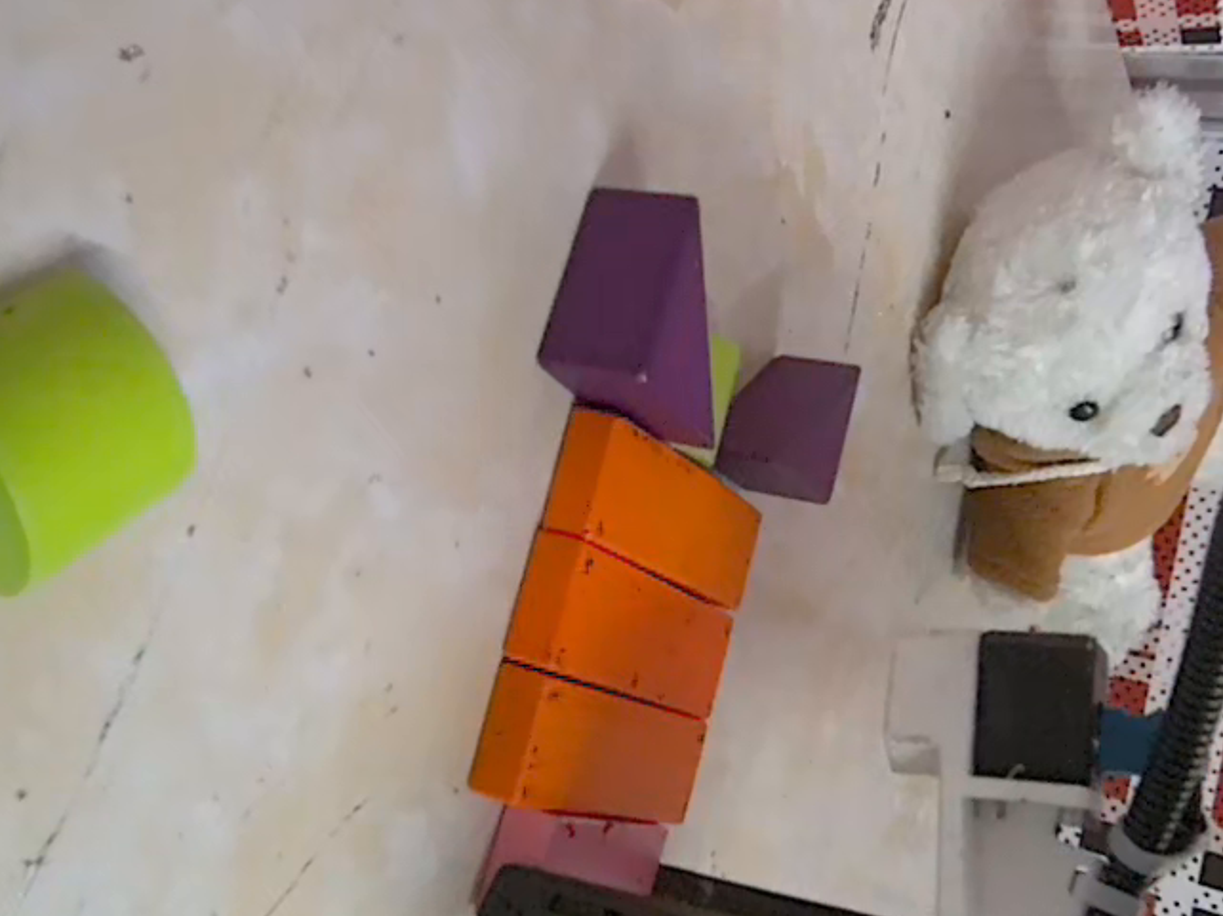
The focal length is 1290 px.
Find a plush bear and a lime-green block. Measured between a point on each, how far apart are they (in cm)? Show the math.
Plush bear: pixel (1109, 292), depth ≈ 48.0 cm
Lime-green block: pixel (42, 395), depth ≈ 17.4 cm
Gap in the image plane ≈ 25.8 cm
Depth gap = 48.0 - 17.4 = 30.6 cm
Total distance = √(gap in the image plane² + depth gap²) = √(25.8² + 30.6²) = 40.0 cm
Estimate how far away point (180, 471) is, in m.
0.20
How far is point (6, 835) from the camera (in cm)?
19.7
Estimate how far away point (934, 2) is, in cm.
46.6
